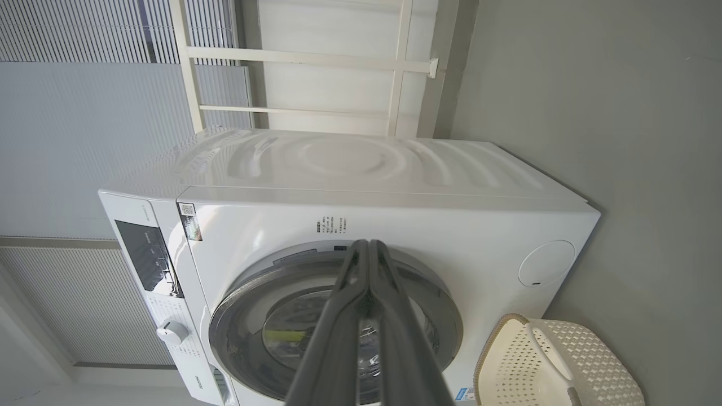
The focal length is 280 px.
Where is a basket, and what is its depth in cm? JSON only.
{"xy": [525, 373], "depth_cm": 57.2}
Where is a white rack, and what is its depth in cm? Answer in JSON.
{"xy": [399, 65], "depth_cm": 102.5}
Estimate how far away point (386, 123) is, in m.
1.178
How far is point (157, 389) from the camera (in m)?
1.893
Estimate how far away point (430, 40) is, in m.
1.075
